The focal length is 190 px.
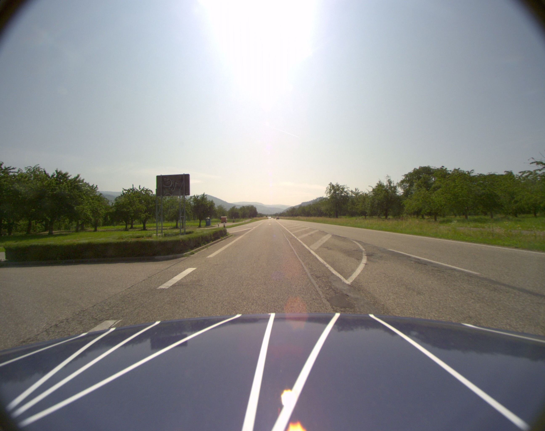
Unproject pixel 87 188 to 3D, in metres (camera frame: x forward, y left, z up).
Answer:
(30.04, 29.13, 4.57)

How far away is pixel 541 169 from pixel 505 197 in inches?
900

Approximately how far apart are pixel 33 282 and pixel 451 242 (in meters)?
16.6

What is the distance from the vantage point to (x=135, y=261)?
750 centimetres

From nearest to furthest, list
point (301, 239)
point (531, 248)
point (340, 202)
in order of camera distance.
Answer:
point (531, 248), point (301, 239), point (340, 202)

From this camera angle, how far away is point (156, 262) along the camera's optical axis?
7.31 m

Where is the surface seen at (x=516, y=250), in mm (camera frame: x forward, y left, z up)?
(7288, -9246, -1264)

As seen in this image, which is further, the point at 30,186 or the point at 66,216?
the point at 66,216

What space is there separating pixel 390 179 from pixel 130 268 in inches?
1397

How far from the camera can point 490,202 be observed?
74.2 ft

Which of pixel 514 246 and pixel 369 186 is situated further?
pixel 369 186

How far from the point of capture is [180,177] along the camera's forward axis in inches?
458

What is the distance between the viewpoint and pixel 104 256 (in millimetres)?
7522

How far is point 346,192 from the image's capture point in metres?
51.6

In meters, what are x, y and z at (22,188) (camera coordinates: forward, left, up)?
(21.60, 28.38, 3.23)

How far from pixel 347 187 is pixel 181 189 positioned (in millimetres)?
49375

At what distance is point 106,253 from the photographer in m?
7.53

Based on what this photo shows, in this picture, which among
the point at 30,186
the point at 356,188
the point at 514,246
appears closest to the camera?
the point at 514,246

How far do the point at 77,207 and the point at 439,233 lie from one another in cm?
3718

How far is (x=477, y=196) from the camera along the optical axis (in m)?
23.2

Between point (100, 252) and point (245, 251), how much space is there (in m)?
5.77

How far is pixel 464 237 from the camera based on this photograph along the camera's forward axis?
11.3 m

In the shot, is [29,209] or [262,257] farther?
[29,209]
